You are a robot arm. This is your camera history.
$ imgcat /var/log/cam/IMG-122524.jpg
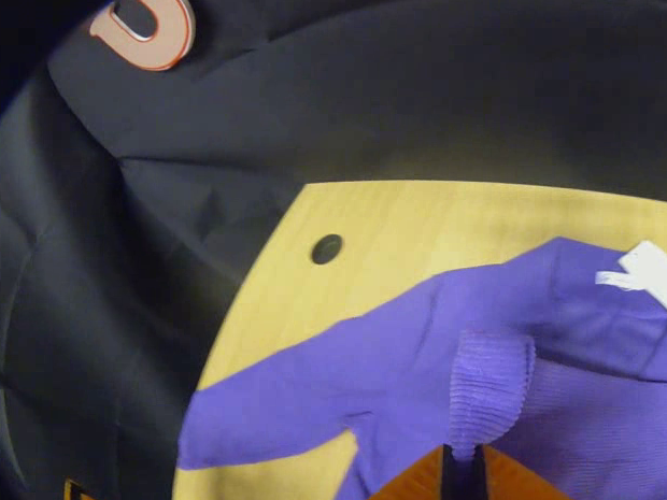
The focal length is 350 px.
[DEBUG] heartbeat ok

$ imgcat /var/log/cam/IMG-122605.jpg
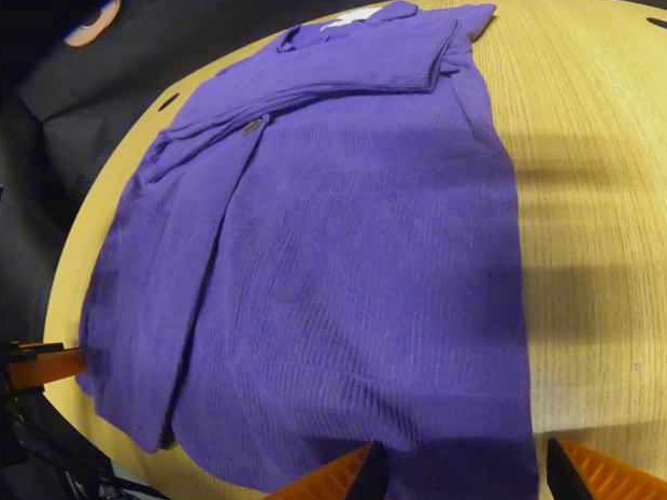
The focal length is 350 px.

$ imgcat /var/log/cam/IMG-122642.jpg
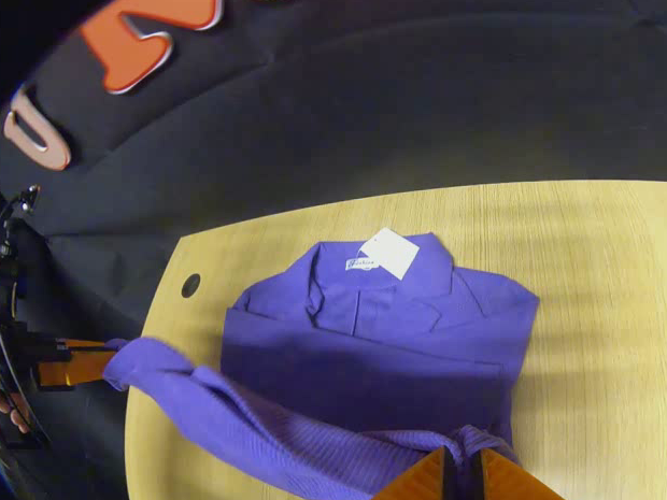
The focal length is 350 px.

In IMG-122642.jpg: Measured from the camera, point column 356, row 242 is 48.0 centimeters away.
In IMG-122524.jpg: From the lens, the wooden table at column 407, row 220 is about 44.5 centimeters away.
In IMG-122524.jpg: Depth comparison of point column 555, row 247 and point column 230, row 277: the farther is point column 230, row 277.
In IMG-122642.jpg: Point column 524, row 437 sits 23.7 centimeters from the camera.
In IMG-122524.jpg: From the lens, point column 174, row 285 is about 93.3 centimeters away.
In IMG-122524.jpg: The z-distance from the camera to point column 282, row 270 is 51.0 centimeters.
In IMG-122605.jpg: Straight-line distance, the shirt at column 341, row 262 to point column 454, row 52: 22.9 centimeters.
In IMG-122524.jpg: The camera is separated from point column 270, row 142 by 46.9 centimeters.
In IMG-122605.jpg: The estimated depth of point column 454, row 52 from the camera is 23.9 centimeters.
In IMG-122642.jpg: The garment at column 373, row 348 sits 36.3 centimeters from the camera.
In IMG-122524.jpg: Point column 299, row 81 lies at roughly 33.7 centimeters from the camera.
